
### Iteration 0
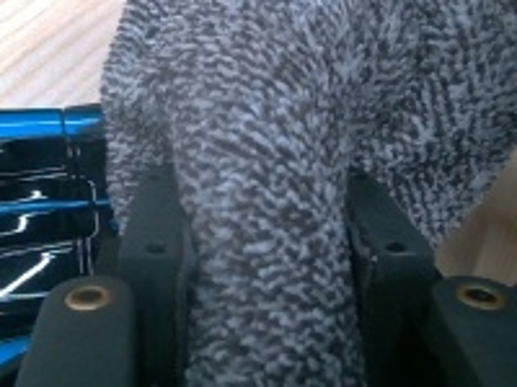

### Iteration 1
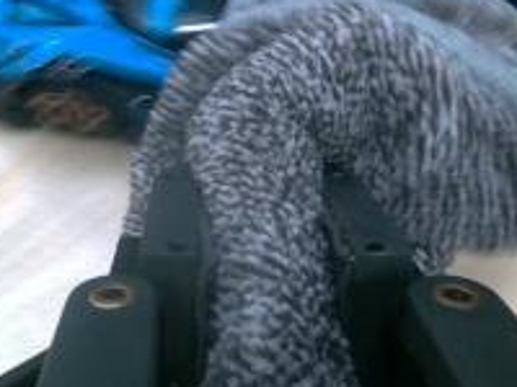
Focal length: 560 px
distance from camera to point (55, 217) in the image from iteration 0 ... 10.8 centimetres
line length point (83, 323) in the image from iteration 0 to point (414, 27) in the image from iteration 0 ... 7.2 centimetres
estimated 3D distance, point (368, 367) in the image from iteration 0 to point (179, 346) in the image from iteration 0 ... 2.6 centimetres
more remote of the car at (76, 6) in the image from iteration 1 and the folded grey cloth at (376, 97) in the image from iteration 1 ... the car
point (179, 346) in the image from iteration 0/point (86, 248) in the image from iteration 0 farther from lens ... point (86, 248) in the image from iteration 0
